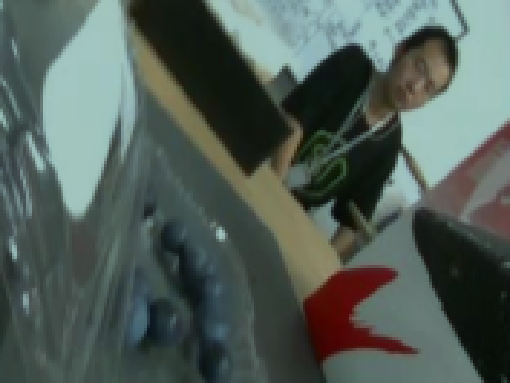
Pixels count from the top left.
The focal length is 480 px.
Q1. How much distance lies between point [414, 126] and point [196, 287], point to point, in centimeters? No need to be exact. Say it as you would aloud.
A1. Three hundred fourteen centimetres.

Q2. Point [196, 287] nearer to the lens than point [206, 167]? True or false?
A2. True.

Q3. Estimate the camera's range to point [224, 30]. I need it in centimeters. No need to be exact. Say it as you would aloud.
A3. Fifty-seven centimetres.

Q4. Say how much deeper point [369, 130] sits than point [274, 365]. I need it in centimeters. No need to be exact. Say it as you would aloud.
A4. One hundred seventy-one centimetres.

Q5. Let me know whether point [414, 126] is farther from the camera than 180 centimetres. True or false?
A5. True.

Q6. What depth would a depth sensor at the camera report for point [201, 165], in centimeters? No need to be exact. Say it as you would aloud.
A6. Forty-nine centimetres.

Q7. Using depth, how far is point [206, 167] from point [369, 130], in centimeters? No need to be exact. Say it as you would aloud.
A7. One hundred sixty-eight centimetres.

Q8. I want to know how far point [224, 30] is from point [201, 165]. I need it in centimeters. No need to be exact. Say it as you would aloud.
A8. Fifteen centimetres.

